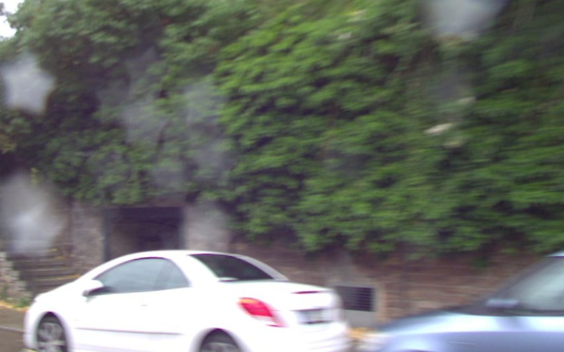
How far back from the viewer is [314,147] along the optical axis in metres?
10.7

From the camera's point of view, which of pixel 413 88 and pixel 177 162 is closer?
pixel 413 88

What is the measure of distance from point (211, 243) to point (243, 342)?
633cm

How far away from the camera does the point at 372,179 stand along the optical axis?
1025 centimetres

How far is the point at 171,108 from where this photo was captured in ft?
40.9

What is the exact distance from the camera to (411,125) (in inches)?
397

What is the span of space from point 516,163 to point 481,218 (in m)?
0.78

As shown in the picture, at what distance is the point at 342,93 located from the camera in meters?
10.2

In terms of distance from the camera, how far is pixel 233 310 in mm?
6506

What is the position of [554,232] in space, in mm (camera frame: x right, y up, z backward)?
(3274, -675, -8886)

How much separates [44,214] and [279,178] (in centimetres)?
784

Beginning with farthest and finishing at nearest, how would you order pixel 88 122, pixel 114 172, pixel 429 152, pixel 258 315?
1. pixel 88 122
2. pixel 114 172
3. pixel 429 152
4. pixel 258 315

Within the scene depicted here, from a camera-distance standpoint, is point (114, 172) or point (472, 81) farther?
point (114, 172)

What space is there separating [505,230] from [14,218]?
12.7 m

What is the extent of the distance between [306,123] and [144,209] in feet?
13.3

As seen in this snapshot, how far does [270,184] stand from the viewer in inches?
428

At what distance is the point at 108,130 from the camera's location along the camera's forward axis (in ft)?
42.8

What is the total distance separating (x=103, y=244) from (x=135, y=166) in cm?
274

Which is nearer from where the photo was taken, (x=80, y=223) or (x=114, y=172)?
(x=114, y=172)

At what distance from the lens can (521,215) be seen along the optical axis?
901 cm

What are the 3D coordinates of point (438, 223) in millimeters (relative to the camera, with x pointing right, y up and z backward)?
(2103, -644, -9782)

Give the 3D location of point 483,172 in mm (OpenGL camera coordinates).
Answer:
(2527, 37, -9202)

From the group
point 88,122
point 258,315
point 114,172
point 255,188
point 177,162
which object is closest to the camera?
point 258,315
